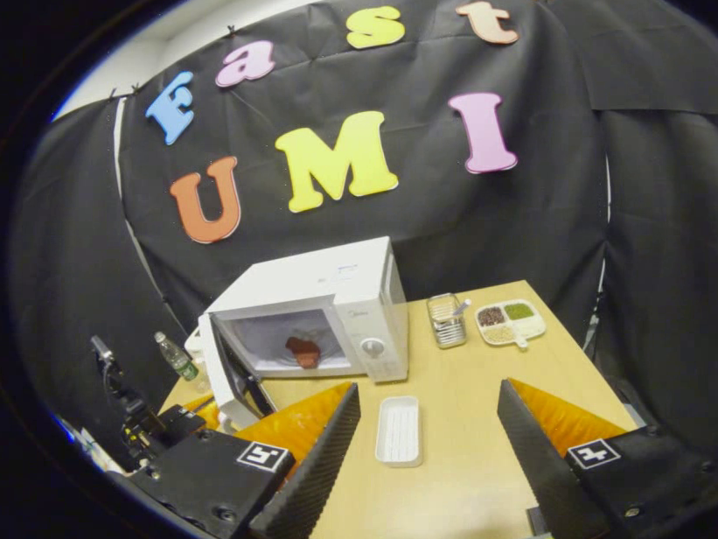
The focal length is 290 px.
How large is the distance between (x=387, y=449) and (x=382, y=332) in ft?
0.775

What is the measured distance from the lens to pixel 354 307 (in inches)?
18.23

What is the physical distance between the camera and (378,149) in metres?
0.792

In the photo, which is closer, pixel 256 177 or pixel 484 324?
pixel 484 324

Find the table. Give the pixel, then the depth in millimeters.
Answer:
[467,428], 387 millimeters

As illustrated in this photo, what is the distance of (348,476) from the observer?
1.150 feet

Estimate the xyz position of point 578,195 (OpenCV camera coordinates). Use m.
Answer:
(0.719, -0.300, 0.699)

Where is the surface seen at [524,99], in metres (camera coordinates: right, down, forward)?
(0.474, -0.628, 0.611)

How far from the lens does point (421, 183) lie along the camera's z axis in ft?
2.638

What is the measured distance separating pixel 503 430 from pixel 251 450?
1.512 ft

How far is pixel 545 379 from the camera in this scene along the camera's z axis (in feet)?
1.356

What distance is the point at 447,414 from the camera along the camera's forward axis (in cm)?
43.2

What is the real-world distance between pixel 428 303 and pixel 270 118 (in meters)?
0.826

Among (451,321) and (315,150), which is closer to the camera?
(451,321)

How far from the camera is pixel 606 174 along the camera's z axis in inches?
25.04

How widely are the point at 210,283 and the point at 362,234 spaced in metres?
0.653

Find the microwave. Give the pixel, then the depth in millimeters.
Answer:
[318, 305], 501 millimeters

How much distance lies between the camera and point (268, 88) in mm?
721
